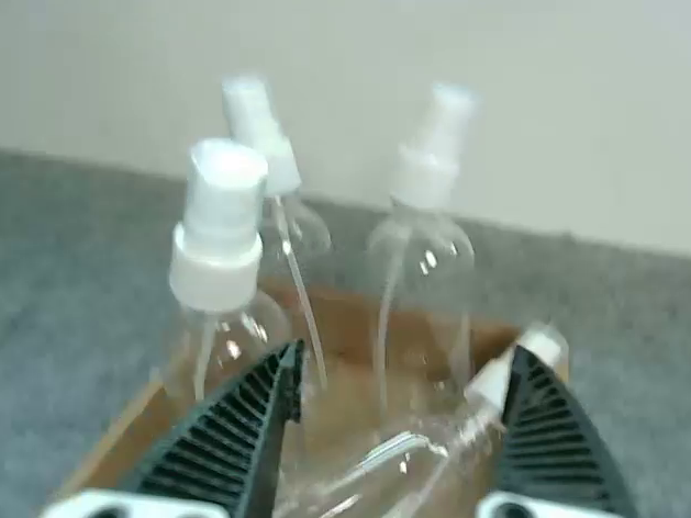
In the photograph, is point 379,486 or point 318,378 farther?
point 318,378

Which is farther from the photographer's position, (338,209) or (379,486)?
(338,209)

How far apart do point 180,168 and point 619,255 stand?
34.5 cm

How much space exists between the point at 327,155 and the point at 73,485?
265 millimetres

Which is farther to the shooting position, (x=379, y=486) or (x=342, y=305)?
(x=342, y=305)

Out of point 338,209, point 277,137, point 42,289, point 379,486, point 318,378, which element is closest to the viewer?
point 277,137

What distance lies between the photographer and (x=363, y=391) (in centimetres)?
24.3

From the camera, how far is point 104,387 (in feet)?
0.831

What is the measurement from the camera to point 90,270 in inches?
13.00

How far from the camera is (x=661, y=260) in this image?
317 millimetres

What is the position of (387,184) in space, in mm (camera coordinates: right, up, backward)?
(31, 55, -365)

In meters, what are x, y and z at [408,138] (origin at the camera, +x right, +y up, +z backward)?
(0.043, 0.083, -0.340)

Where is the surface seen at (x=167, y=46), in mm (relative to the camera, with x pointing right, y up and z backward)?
(-130, 156, -369)

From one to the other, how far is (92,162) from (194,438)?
44.2cm

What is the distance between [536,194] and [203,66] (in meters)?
0.254

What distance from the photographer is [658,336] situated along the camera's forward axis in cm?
26.6

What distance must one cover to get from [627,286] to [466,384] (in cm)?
13.5

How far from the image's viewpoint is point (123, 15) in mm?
368

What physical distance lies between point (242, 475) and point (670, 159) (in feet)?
1.026

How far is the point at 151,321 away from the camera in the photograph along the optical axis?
0.291 metres

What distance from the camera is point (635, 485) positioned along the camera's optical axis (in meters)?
0.202

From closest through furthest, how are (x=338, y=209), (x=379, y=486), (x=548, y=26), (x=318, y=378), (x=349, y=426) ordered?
1. (x=379, y=486)
2. (x=349, y=426)
3. (x=318, y=378)
4. (x=548, y=26)
5. (x=338, y=209)

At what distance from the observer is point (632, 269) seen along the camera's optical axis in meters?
0.312
